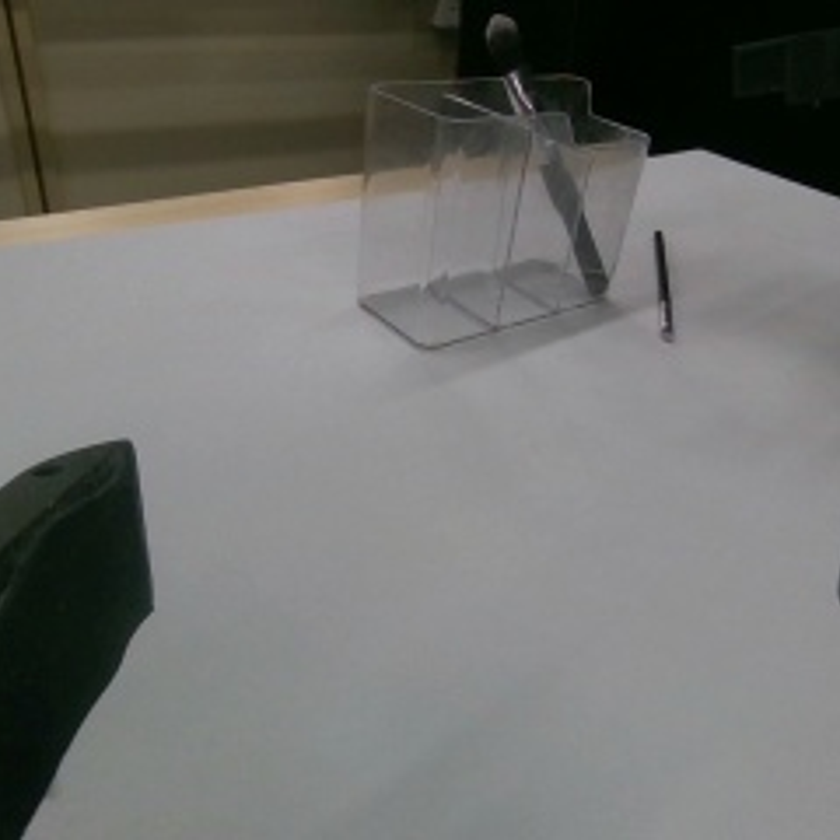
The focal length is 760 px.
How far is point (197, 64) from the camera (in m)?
1.45
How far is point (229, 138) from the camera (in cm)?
155.6
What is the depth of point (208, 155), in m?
1.55
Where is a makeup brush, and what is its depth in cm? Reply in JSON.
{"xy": [505, 43], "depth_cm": 35.0}
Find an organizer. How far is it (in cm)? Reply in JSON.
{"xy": [498, 190], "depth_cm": 31.3}
